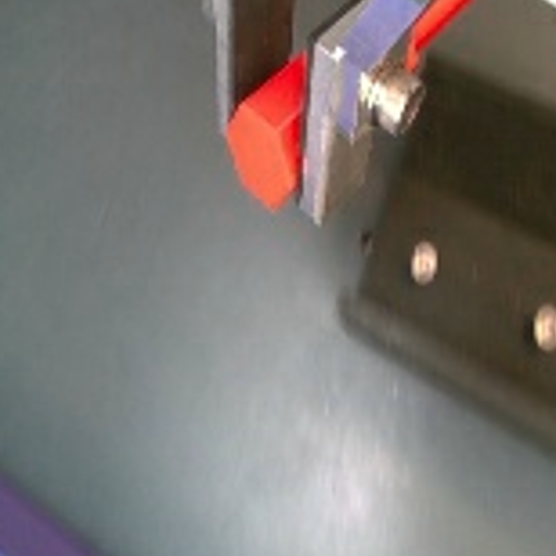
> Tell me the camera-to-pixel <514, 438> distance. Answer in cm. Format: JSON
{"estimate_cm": 23.3}
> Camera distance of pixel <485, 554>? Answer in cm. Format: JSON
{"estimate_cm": 22.9}
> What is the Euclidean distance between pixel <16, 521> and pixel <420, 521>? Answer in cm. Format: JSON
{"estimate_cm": 17.5}
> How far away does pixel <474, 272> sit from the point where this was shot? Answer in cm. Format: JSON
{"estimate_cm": 23.7}
